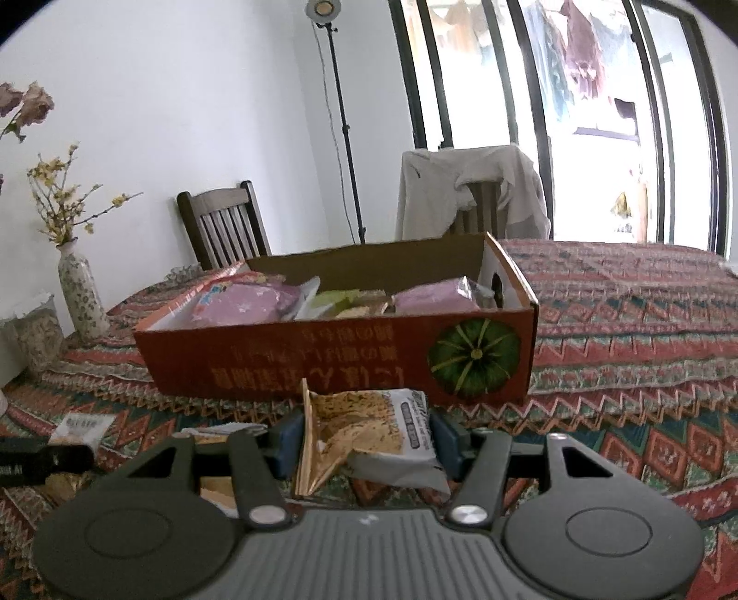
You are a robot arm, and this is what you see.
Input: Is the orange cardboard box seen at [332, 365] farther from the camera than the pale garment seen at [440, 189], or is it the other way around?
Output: pale garment
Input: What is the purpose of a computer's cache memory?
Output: Cache memory stores frequently used data so that the processor can access it more quickly.
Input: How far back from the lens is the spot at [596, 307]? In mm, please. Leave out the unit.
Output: 320
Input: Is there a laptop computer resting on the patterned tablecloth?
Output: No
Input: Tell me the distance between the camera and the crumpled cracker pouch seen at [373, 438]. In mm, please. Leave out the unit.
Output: 122
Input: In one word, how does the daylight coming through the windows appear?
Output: Overexposed
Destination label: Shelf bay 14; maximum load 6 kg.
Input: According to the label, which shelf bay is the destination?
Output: Shelf bay 14
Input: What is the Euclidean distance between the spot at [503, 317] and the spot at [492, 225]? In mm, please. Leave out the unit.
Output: 1045
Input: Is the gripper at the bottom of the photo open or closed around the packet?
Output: It appears closed on the packet.
